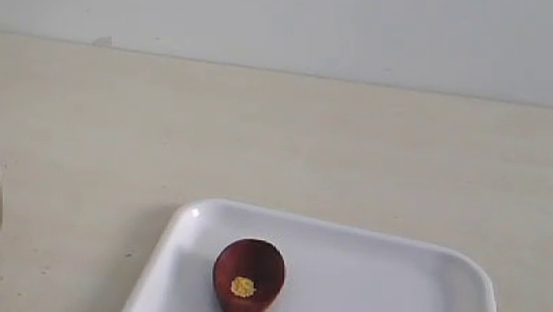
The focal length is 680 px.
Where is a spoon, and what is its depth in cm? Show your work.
Location: (248, 268)
Edges: (213, 277), (265, 309)
Apparent size = √((265 - 213)² + (309 - 277)²) = 61 px
Actual size ≈ 3.6 cm
Depth = focal length × actual size / apparent size = 680 × 3.6 / 61 = 40.1 cm
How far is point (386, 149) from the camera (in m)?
0.56
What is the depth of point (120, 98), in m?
0.60
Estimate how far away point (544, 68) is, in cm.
62.3
